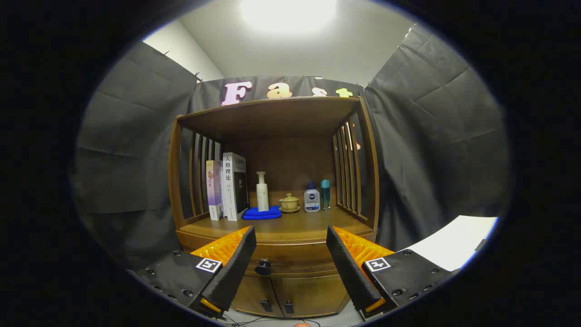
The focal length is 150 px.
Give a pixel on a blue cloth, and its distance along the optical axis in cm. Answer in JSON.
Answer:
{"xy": [262, 213], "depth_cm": 48.8}

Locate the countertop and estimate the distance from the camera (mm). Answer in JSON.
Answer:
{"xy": [299, 225], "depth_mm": 410}

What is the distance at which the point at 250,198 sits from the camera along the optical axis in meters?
0.643

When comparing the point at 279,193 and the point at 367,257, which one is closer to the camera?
the point at 367,257

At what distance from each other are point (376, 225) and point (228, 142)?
714 millimetres

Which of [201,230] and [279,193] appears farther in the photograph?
[279,193]

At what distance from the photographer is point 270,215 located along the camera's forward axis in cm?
48.7

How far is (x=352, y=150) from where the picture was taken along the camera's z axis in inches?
18.16

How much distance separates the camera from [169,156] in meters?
0.308

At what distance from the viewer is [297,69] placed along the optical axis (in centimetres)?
218.3

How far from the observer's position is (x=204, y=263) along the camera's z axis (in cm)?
6.1

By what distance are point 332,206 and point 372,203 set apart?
0.316 metres

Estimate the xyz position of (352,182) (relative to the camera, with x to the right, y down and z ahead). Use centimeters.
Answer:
(18.9, 4.7, 45.4)

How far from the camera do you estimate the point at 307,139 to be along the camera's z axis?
68.5 centimetres

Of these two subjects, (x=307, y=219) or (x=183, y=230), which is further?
(x=307, y=219)

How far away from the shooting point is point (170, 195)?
0.981ft

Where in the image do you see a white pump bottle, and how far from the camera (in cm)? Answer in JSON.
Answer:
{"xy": [262, 191], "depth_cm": 55.2}

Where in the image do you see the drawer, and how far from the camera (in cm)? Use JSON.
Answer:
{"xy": [290, 261], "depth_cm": 29.1}

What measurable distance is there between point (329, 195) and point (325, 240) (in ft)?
0.939

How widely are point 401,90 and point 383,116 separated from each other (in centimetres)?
36.5

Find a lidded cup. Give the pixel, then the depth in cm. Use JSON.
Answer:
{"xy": [289, 203], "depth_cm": 55.4}

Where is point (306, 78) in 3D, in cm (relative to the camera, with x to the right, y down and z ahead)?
(13.7, -117.0, 137.5)
